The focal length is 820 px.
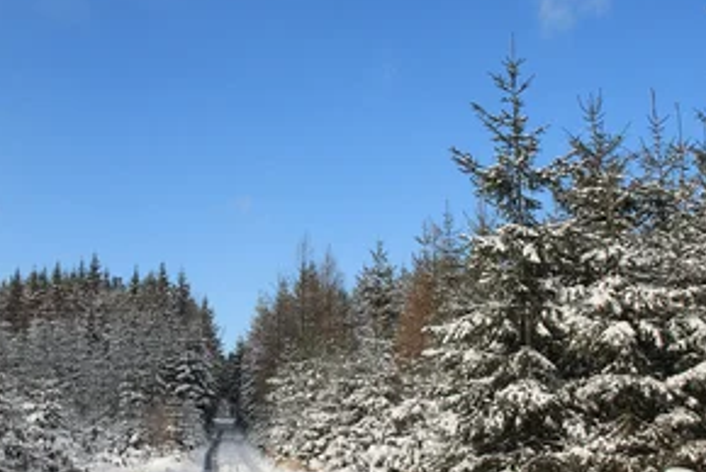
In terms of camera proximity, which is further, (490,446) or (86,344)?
(86,344)

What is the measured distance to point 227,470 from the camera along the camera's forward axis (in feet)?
119

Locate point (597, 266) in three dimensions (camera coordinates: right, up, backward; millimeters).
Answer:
(4450, -546, -15516)

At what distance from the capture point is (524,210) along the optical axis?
16623mm

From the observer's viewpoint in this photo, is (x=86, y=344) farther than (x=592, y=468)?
Yes

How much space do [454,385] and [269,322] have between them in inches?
2400

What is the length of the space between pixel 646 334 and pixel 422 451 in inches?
368

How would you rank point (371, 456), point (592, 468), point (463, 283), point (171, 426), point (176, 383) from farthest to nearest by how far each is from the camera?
point (176, 383), point (171, 426), point (371, 456), point (463, 283), point (592, 468)

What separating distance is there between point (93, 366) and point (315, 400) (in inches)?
1007

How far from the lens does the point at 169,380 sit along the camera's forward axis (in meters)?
60.5

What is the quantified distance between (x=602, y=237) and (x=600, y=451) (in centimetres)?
386

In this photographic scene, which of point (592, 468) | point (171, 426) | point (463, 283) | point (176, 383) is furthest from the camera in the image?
point (176, 383)

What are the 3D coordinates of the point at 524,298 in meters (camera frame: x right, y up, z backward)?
(3.16, -1.15, -15.68)

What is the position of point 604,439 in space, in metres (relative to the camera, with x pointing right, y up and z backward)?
(4.32, -3.50, -14.71)

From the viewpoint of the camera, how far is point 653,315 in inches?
597

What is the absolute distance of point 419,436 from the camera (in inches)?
915

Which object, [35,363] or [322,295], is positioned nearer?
[35,363]

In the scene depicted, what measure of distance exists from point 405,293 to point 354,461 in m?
17.7

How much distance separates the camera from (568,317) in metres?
15.1

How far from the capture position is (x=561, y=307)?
50.3 ft

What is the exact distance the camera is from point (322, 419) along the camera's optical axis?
34.5 meters

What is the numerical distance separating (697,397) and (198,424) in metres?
50.6

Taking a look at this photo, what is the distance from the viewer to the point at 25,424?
17614mm
